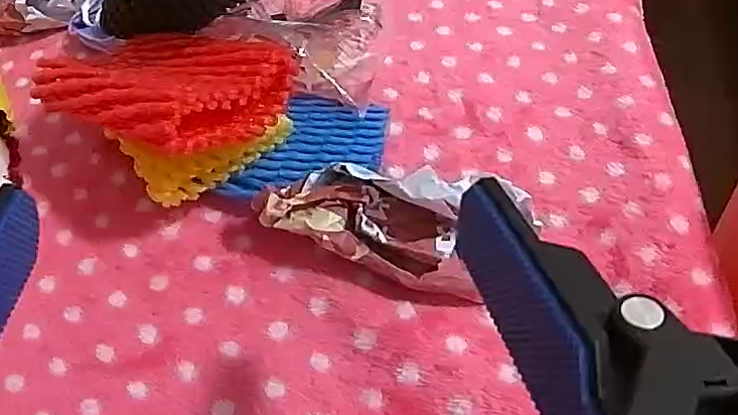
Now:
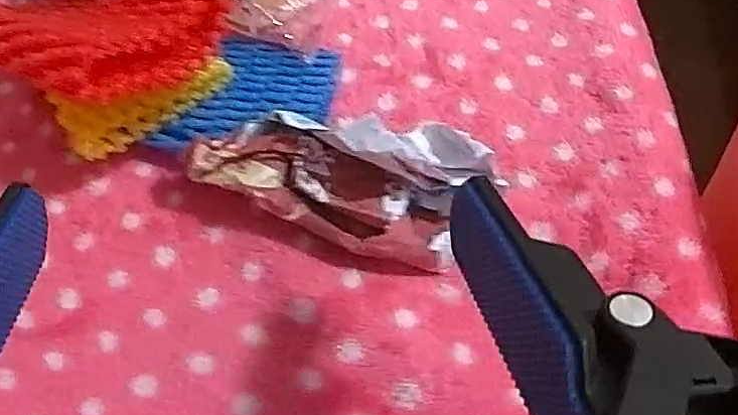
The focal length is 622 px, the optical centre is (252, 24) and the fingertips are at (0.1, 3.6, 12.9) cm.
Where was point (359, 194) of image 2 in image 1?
[413, 235]
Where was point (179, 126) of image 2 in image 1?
[245, 176]
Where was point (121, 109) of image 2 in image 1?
[196, 161]
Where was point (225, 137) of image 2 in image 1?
[290, 186]
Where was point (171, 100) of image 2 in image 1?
[241, 152]
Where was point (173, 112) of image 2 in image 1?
[241, 163]
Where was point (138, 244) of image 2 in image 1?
[211, 284]
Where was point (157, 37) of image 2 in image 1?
[236, 97]
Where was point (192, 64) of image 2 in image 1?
[264, 121]
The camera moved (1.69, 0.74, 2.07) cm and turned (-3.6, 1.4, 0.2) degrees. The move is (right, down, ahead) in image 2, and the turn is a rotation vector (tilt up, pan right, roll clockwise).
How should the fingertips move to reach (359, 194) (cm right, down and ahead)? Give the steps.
Match in image 1: (413, 235)
Lens distortion: too large to triangulate
Depth by eye: about 16.4 cm
Right of the camera = (x - centre x) * depth / focal length = (359 - 252) * 16.4 / 622 = 2.8 cm
Down from the camera = (y - centre y) * depth / focal length = (194 - 24) * 16.4 / 622 = 4.5 cm
Offset = (right, down, depth) - fingertips = (2.8, 4.5, 16.4) - (0.1, 3.6, 12.9) = (2.7, 0.9, 3.5) cm
Is that point where the fingertips would close? no
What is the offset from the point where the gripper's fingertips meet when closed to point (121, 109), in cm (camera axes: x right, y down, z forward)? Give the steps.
Match in image 1: (196, 161)
Lens distortion: small
With the camera's turn undone = (196, 161) rotated by (3.6, -1.4, -0.2) degrees = (182, 121)
Disparity in x = 182 - 121 = 61 px
Pixels from centre = 182 - 252 = -70 px
Depth = (focal length * move right - pixels from centre * move ahead) / disparity = (622 * 1.69 - (-70) * 2.07) / 61 = (1051.18 - (-144.9)) / 61 = 1196.08 / 61 = 19.6 cm
Right of the camera: about -4.3 cm
Down from the camera: about 2.7 cm
Offset = (right, down, depth) - fingertips = (-4.3, 2.7, 19.6) - (0.1, 3.6, 12.9) = (-4.4, -0.9, 6.7) cm
Is that point where the fingertips would close? no
